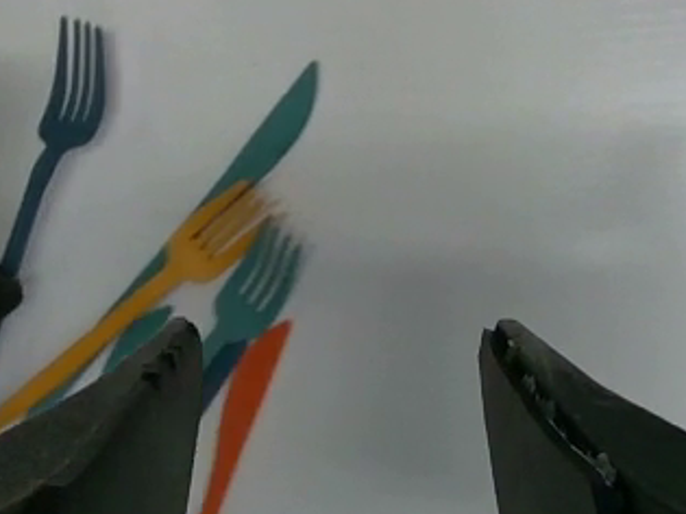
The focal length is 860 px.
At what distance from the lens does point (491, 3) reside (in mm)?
278

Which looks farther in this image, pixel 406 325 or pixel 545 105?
pixel 406 325

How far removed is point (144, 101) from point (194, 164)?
0.106 ft

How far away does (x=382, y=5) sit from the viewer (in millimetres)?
290

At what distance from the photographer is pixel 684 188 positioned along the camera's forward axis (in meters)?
0.26

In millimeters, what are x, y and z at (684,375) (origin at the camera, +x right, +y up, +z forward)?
(106, -37, 266)

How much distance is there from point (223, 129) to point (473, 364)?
0.12 meters

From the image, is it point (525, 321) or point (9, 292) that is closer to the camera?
point (525, 321)

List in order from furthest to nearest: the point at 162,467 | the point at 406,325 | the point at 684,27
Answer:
the point at 406,325 → the point at 684,27 → the point at 162,467

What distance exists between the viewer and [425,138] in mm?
288

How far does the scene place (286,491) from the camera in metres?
0.31

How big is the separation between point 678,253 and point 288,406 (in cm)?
14.3

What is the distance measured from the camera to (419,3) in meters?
0.29

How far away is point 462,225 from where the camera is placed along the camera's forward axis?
286 millimetres

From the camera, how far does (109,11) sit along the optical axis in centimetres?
32.6

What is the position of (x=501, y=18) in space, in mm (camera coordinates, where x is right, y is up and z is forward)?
(52, 79, 277)

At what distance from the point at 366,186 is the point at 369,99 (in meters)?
0.03

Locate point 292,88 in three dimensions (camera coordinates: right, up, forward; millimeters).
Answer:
(-18, 60, 303)

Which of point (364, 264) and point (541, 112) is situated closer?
point (541, 112)

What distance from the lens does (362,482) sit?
304mm

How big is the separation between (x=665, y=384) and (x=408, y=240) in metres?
0.09

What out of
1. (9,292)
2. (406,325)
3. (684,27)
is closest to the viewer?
(684,27)
